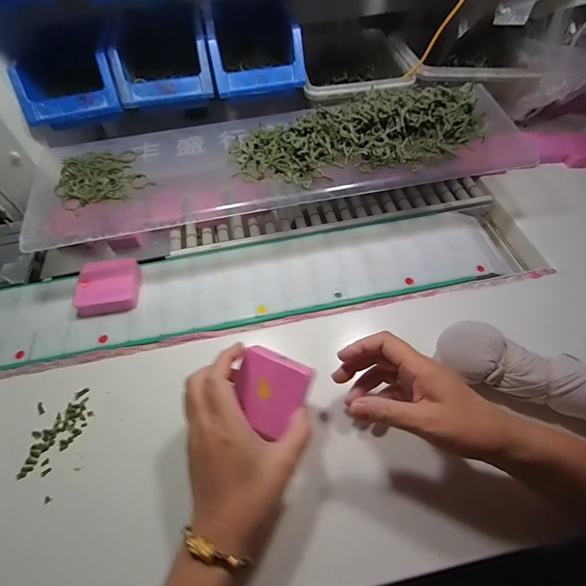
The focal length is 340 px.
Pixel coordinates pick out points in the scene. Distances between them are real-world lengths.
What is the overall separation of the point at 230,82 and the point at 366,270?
0.308m

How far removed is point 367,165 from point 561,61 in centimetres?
36.6

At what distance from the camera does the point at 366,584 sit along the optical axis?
27.3 cm

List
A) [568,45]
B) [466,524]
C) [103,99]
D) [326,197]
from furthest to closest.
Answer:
[568,45] → [103,99] → [326,197] → [466,524]

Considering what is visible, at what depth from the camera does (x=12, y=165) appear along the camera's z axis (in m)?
0.474

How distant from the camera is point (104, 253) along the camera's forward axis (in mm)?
490

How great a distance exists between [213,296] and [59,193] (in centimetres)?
21.5

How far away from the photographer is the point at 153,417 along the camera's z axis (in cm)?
35.9

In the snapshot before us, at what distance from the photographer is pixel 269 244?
18.36 inches

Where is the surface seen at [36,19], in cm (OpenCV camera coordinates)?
(-34.2, -36.4, 44.8)

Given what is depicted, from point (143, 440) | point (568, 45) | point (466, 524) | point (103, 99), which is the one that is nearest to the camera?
point (466, 524)

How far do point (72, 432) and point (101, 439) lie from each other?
0.032m

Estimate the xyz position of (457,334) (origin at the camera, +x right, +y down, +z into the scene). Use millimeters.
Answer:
(166, 42, 339)

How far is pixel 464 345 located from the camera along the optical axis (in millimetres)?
331

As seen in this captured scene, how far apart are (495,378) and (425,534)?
0.155m

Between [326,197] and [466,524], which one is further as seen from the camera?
[326,197]

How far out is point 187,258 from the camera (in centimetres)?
46.0

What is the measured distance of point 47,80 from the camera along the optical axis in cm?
46.3

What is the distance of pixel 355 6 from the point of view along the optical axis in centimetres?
54.0

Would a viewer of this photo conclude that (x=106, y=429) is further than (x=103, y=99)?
No

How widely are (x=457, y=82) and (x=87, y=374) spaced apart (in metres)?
0.618

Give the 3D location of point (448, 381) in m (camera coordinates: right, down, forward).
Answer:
(0.121, 0.069, 0.261)

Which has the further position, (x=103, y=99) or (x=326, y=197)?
(x=103, y=99)
